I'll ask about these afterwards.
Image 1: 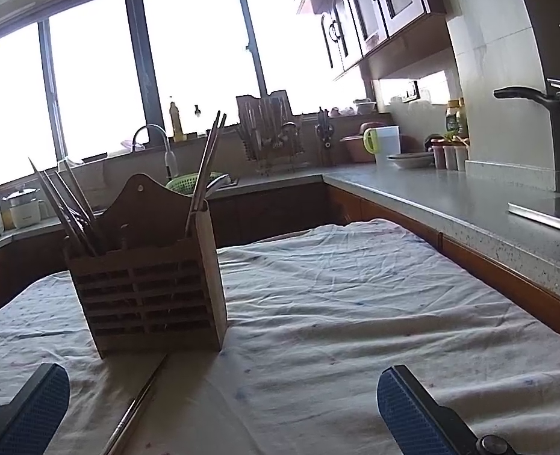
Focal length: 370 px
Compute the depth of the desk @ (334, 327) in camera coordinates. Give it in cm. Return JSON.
{"value_cm": 33.6}

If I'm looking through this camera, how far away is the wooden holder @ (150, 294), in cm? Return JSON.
{"value_cm": 31.5}

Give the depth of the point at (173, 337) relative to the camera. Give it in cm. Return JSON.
{"value_cm": 32.8}

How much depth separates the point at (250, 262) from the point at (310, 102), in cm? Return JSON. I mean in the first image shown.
{"value_cm": 146.6}

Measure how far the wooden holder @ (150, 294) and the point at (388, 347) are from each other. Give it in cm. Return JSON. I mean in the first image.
{"value_cm": 21.5}

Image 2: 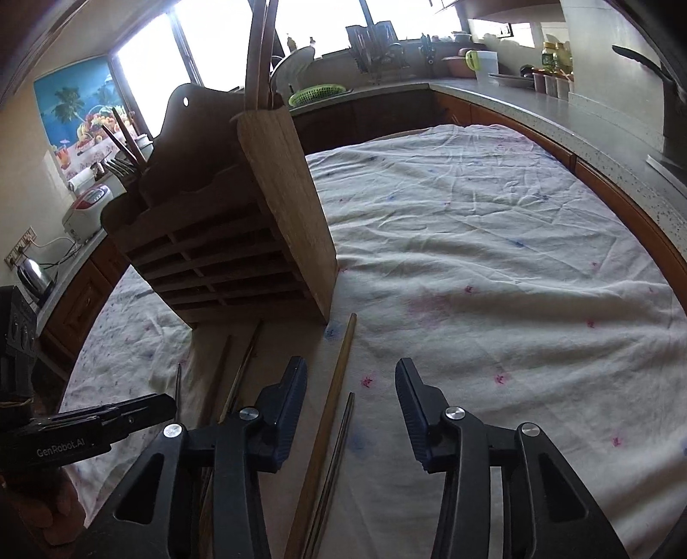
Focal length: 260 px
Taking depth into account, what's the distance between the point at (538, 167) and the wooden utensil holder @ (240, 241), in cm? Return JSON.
{"value_cm": 33.7}

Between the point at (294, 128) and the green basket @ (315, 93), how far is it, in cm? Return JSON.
{"value_cm": 121.5}

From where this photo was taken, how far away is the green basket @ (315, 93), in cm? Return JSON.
{"value_cm": 98.1}

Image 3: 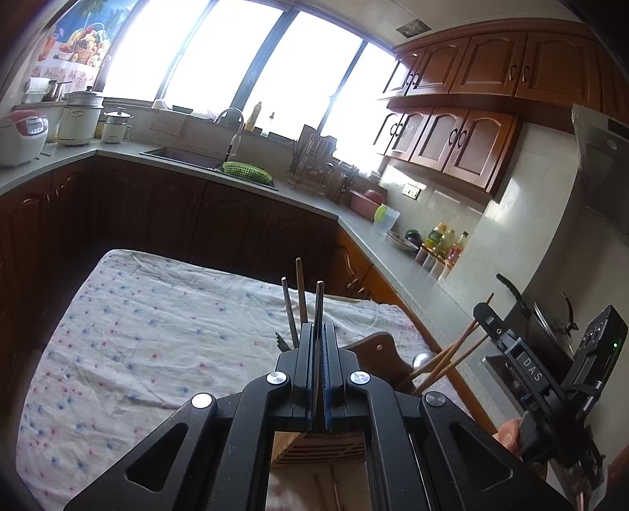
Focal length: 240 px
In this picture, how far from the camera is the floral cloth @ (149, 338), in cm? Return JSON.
{"value_cm": 27.8}

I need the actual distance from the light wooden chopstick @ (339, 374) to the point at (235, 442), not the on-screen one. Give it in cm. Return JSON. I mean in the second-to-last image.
{"value_cm": 8.3}

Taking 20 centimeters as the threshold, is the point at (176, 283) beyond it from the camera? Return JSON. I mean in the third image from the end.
{"value": true}

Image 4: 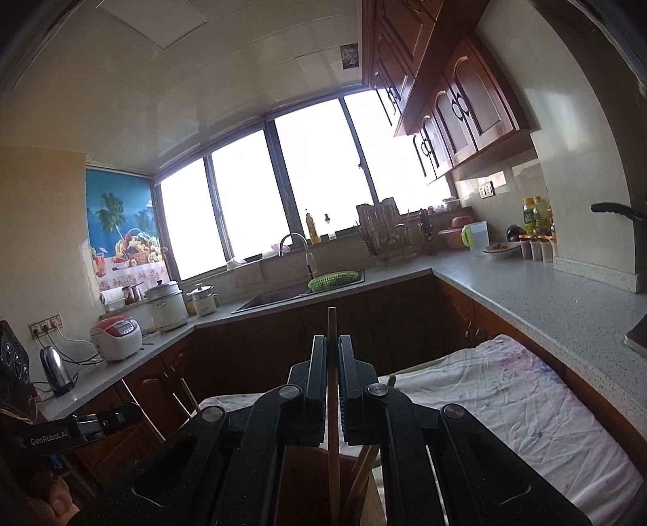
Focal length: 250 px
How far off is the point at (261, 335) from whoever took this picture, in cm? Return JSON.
{"value_cm": 131.2}

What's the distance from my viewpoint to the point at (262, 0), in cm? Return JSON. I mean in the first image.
{"value_cm": 188.6}

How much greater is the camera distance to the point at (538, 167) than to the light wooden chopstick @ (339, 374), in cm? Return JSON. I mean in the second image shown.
{"value_cm": 9.6}

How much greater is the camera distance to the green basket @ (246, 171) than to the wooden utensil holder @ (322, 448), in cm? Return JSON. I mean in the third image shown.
{"value_cm": 95.9}

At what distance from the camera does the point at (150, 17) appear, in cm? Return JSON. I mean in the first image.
{"value_cm": 181.6}

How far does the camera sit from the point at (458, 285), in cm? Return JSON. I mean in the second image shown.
{"value_cm": 15.7}

